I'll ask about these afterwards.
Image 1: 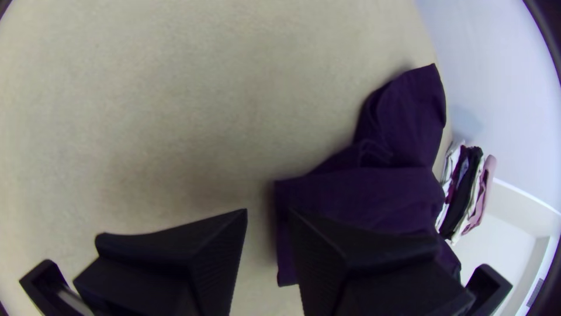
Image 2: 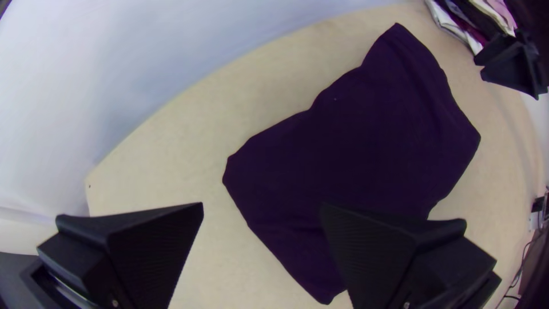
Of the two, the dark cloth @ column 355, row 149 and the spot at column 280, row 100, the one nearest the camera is the dark cloth @ column 355, row 149.
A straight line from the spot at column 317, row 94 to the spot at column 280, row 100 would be two inches long.
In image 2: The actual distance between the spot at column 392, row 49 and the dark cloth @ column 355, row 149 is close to eight inches.
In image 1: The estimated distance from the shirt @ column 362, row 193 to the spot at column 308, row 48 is four inches.
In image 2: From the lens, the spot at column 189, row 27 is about eleven inches away.
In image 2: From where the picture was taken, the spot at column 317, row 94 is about ten inches away.
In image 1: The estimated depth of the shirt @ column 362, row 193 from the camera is five inches.
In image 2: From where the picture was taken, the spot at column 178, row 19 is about ten inches away.
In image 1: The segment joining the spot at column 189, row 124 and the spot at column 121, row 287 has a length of three inches.
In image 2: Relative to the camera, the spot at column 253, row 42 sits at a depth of fourteen inches.
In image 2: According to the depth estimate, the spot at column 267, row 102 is ten inches from the camera.
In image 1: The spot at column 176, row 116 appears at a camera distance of four inches.
